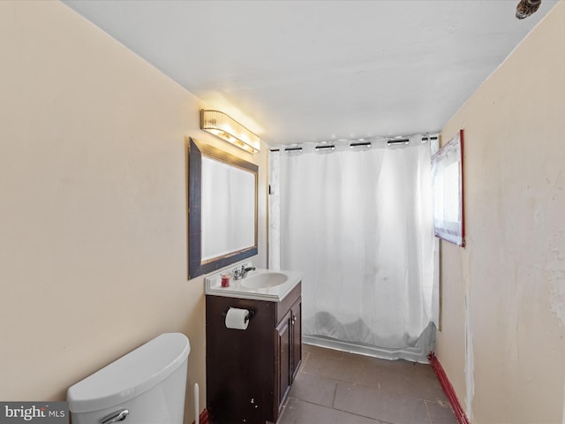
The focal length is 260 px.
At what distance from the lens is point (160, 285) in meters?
1.38

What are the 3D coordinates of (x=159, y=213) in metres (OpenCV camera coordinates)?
(-0.66, 0.01, 1.38)

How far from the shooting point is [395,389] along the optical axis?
211 centimetres

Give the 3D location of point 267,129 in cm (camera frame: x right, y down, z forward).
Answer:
(-14, -75, 235)

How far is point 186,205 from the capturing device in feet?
5.24

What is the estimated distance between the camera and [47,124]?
88 cm

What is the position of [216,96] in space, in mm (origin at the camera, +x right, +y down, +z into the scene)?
(-426, -747, 1668)

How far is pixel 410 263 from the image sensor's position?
8.19 ft

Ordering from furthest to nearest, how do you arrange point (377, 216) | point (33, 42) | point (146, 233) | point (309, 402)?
point (377, 216)
point (309, 402)
point (146, 233)
point (33, 42)

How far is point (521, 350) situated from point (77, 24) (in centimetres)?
221

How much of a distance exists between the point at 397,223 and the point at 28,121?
8.60 feet

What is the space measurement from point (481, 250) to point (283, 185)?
1.88 meters

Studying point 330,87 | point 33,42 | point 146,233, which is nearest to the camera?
point 33,42

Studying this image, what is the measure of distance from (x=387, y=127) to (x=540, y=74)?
1349 millimetres

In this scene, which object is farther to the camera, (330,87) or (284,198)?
(284,198)

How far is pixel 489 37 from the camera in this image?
1086 millimetres

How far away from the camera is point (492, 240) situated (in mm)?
1343

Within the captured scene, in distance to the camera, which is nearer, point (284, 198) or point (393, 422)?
point (393, 422)

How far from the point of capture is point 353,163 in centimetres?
267

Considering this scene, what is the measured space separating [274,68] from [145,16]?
0.60 m

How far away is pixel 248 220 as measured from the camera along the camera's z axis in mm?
2420

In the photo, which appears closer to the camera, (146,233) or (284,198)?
(146,233)

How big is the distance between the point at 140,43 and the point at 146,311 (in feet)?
4.11
